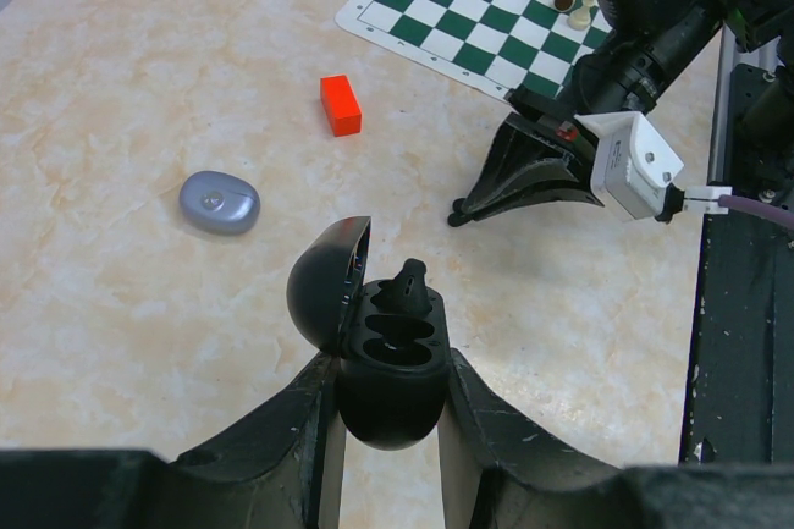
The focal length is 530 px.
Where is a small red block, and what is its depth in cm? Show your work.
Location: (336, 91)
Endpoints: (331, 78), (350, 133)
Size in the image = √((350 − 331)² + (133 − 78)²) = 58 px
Actual size ≈ 5.4 cm
Depth = focal length × actual size ÷ size in the image = 530 × 5.4 ÷ 58 = 49.3 cm
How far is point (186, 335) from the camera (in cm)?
39.2
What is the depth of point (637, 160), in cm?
28.8
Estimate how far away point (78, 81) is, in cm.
48.1
